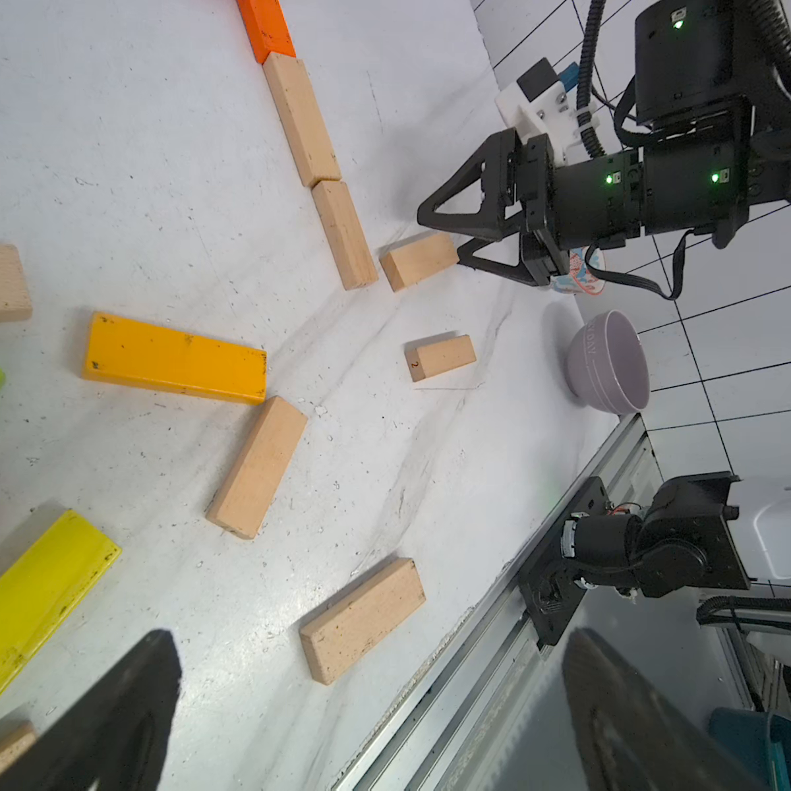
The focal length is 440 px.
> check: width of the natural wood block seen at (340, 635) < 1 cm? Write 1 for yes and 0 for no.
0
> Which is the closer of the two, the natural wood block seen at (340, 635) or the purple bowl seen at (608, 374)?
The natural wood block.
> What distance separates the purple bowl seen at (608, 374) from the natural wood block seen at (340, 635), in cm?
About 38.8 cm.
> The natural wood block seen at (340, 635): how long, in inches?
About 3.5 in.
